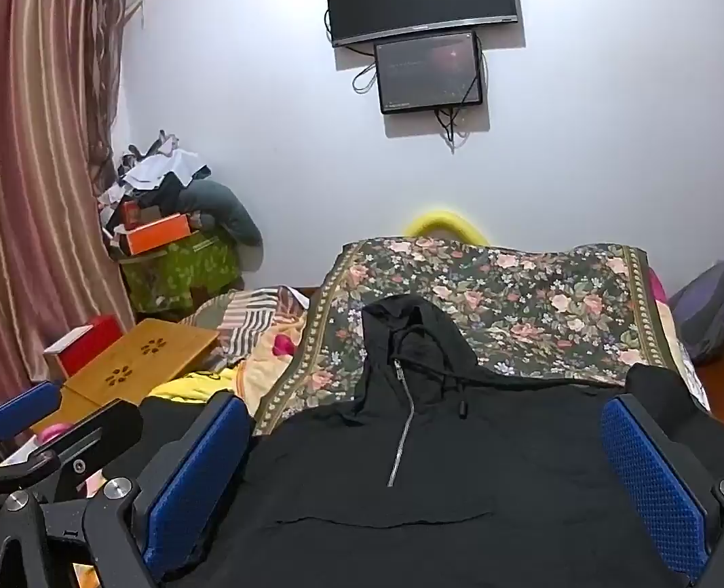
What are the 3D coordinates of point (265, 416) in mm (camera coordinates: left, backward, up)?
(171, -693, -211)

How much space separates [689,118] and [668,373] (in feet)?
4.707

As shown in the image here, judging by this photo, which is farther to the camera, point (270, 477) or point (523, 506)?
point (270, 477)

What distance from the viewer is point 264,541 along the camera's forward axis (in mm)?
374

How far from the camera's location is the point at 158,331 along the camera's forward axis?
1.087 m

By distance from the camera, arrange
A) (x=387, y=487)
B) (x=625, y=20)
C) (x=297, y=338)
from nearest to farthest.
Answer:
1. (x=387, y=487)
2. (x=297, y=338)
3. (x=625, y=20)

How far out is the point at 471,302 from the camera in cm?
84.8

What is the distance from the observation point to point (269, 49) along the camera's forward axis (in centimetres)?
162.3

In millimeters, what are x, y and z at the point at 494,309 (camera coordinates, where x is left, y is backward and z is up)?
(-267, -819, -33)

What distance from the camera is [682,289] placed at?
4.271 feet

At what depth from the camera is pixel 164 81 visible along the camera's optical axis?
6.097ft

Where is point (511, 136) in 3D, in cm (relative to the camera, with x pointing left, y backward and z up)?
(-56.5, -145.7, 60.9)

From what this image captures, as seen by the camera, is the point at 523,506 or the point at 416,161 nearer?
the point at 523,506

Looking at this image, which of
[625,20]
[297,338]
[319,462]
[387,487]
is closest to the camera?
[387,487]

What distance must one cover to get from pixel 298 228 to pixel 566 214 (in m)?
1.188

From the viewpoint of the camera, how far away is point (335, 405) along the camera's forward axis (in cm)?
58.5

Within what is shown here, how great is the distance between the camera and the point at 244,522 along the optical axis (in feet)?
1.371

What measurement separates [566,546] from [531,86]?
1550 mm

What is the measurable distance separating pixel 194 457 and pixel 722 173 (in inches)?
75.35

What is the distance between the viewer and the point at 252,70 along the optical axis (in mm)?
1687

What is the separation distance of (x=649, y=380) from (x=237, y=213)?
5.884 feet

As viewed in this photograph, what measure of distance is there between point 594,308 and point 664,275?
1064mm

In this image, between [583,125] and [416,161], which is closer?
[583,125]
